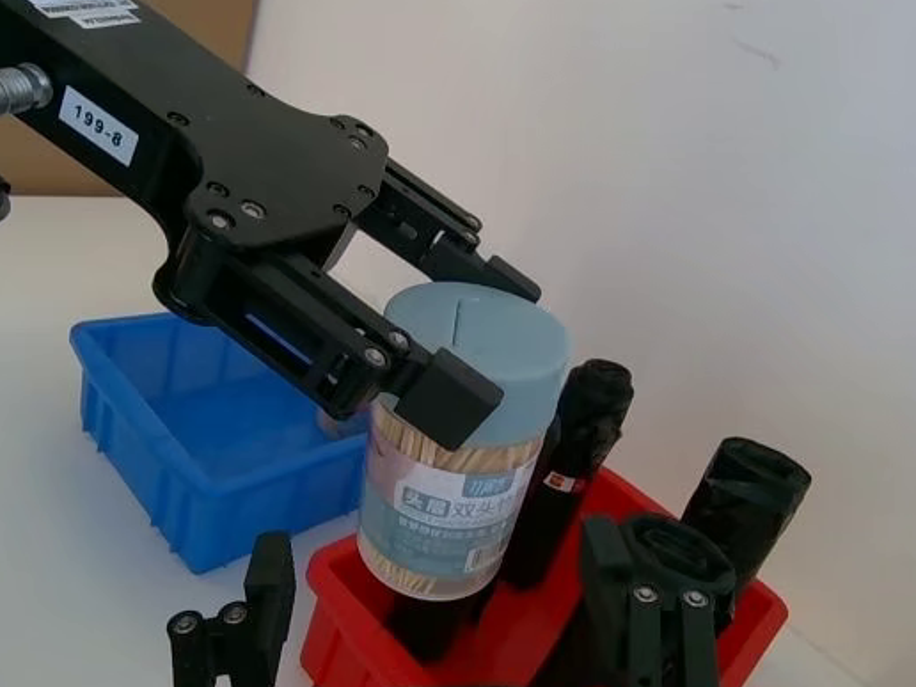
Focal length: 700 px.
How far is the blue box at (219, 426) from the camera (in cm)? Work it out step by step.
True span ≈ 17.9 cm
Endpoints: (139, 317), (297, 532)
Apparent span = √((297 − 139)² + (532 − 317)²) = 267 px
Depth = focal length × true span / apparent span = 700 × 17.9 / 267 = 46.9 cm
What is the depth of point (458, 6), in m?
0.638
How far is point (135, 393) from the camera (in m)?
0.396
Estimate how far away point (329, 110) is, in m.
0.776
